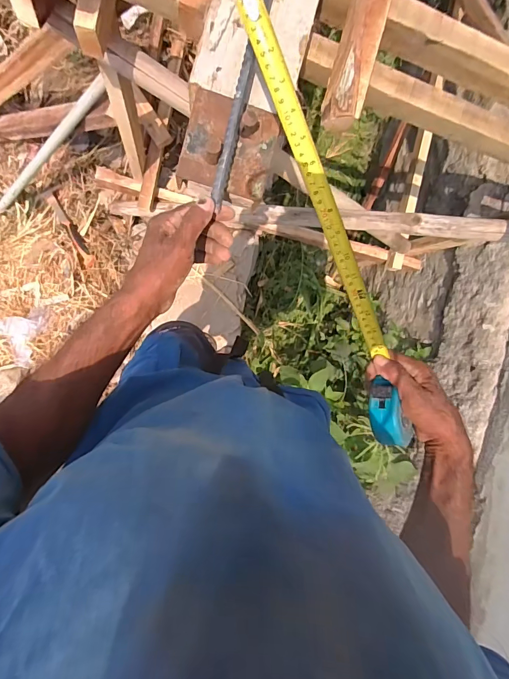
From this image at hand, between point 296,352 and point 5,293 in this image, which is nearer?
point 5,293

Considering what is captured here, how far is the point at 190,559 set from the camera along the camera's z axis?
0.562ft

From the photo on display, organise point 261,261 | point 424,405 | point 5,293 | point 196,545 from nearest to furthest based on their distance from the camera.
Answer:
point 196,545 → point 424,405 → point 5,293 → point 261,261

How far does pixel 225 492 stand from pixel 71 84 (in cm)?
149.1

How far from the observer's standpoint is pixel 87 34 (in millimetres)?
498

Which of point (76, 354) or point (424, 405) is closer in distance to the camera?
point (76, 354)

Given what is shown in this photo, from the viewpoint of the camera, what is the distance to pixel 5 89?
3.389ft

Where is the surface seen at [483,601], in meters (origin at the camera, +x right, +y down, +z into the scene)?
(0.635, 0.723, 1.093)

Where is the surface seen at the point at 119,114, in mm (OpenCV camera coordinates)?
(-316, -529, 856)

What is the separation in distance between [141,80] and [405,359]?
25.14 inches

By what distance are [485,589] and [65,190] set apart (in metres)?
1.818

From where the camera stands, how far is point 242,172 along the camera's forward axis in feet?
1.376

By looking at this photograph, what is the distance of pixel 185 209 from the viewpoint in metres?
0.390

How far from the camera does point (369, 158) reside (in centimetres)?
208.1

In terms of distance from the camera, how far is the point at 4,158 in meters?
1.298

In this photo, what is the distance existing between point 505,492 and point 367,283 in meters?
1.029

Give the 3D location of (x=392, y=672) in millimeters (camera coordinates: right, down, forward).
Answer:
(60, 143, 172)

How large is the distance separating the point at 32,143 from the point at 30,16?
0.974 metres

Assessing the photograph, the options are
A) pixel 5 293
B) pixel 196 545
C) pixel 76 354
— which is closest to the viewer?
pixel 196 545

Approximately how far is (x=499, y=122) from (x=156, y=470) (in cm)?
64.9

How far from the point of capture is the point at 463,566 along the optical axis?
0.416 meters

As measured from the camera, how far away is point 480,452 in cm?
118.7

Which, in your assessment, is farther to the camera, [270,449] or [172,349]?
[172,349]
